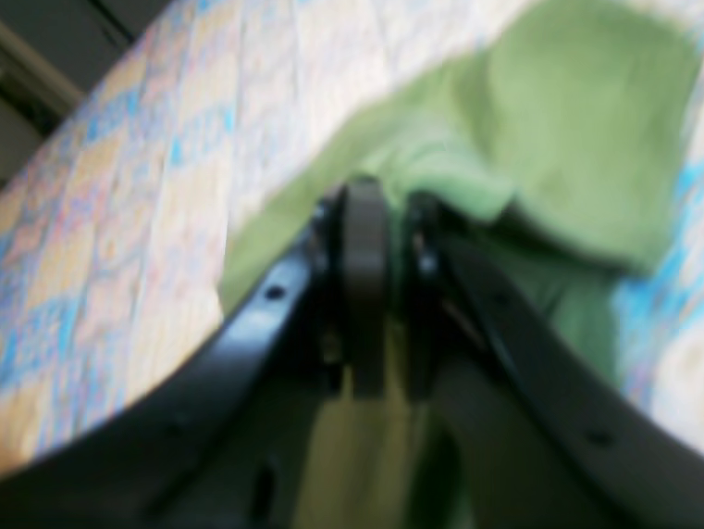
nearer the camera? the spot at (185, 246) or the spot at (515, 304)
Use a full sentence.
Looking at the spot at (185, 246) and the spot at (515, 304), the camera sits closer to the spot at (515, 304).

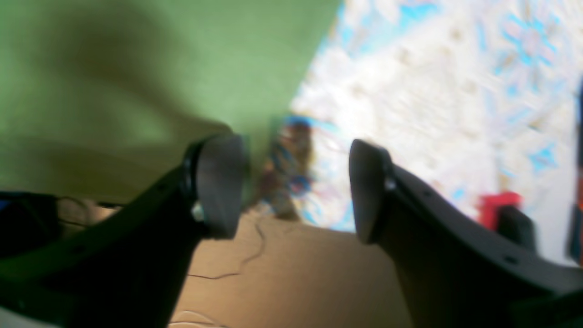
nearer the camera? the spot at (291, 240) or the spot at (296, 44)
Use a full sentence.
Looking at the spot at (291, 240) and the spot at (296, 44), the camera sits closer to the spot at (296, 44).

